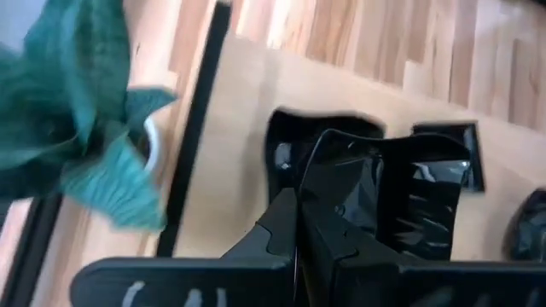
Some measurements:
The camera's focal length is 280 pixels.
Question: From where this photo was taken, how far away is the glossy black square plate at (401,200)? Report lengths in centimeters. Reply in plain English.
Answer: About 12.8 cm from the camera.

Question: Is the surface at (311,44) farther from the camera than the surface at (478,141), or is it the other way around? Reply in plain English.
Answer: It would be the surface at (311,44).

Question: 25 cm — is the surface at (403,228) closer than that to the camera?
Answer: yes

